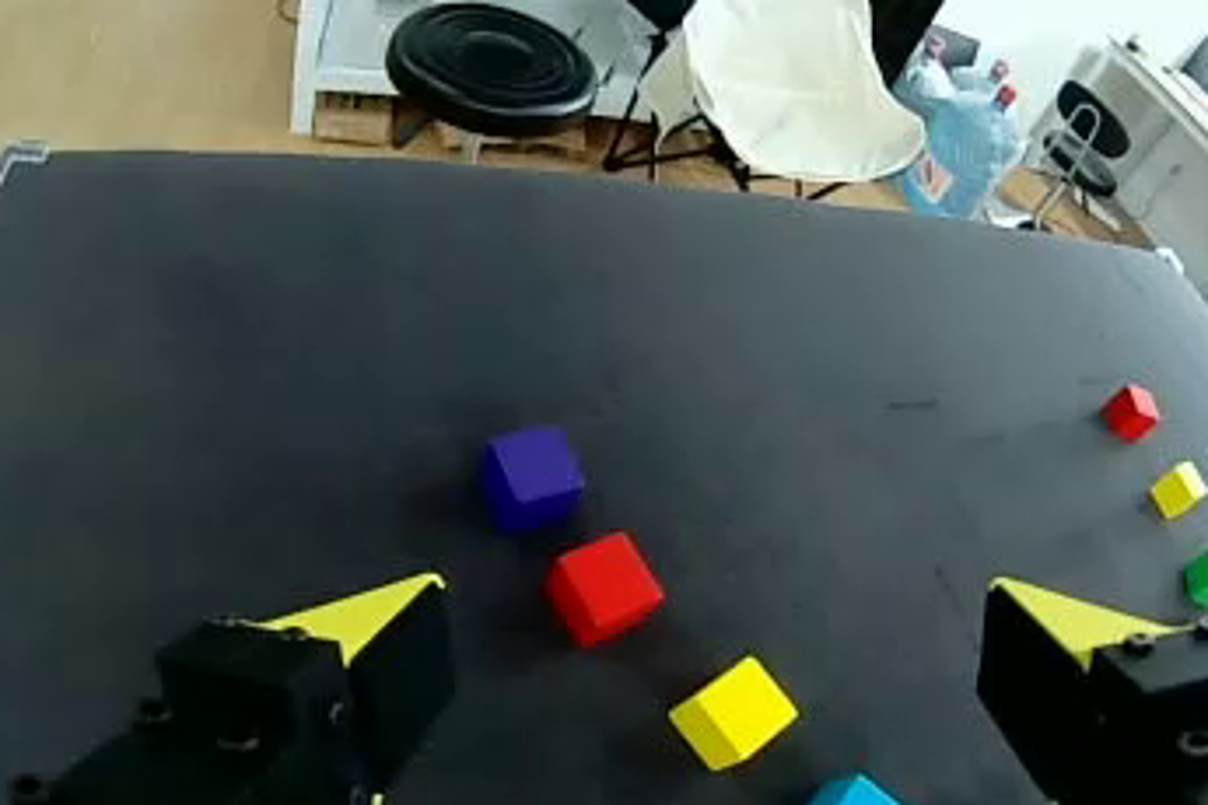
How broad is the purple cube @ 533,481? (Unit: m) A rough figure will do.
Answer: About 0.04 m.
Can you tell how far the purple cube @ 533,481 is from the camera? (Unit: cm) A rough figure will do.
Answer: About 27 cm.
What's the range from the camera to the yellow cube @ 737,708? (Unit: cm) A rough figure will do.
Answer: About 24 cm.
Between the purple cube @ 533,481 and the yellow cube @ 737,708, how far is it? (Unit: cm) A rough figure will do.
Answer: About 11 cm.
